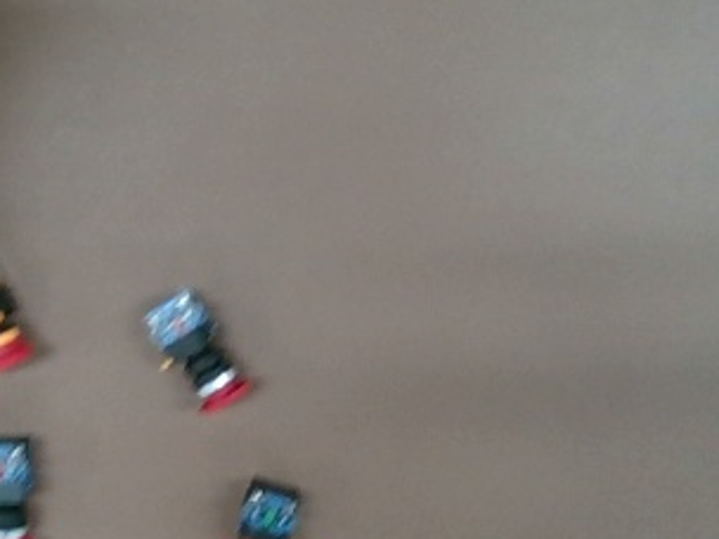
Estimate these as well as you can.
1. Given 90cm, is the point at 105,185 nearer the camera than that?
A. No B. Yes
B.
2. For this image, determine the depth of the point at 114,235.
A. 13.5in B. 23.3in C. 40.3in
B.
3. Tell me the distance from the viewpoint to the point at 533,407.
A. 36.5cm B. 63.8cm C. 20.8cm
B.
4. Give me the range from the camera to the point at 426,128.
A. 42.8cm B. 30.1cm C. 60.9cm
C.
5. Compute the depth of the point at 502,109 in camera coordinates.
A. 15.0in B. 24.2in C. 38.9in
B.
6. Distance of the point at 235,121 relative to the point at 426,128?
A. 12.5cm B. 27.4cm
A.
